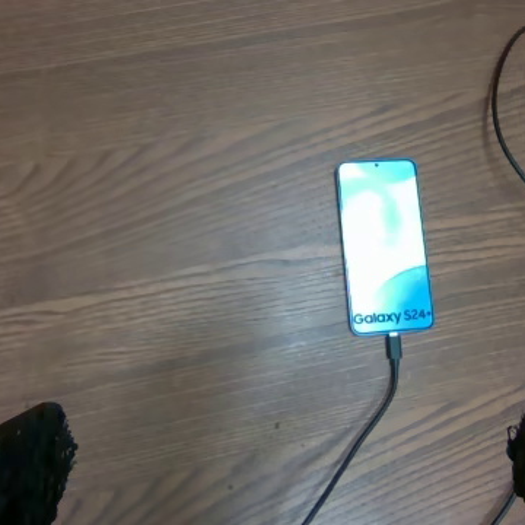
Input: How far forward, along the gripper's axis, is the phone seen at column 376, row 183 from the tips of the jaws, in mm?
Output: Around 352 millimetres to go.
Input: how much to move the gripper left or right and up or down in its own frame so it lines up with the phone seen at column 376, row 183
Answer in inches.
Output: Go 2.7 inches to the right and 2.1 inches down.
